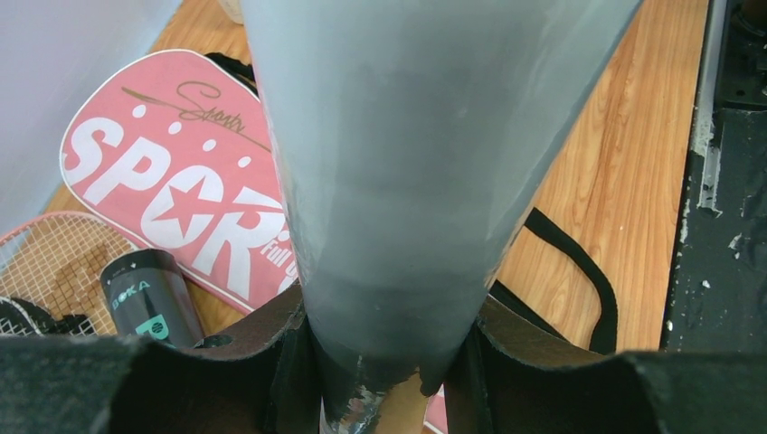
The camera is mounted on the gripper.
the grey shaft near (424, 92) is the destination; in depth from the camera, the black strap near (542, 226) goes closer
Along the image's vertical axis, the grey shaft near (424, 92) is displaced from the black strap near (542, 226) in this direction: up.
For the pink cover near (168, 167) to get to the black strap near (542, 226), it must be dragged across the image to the right.
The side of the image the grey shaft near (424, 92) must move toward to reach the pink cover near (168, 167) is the left.
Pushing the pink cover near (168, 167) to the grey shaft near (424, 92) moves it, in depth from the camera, closer
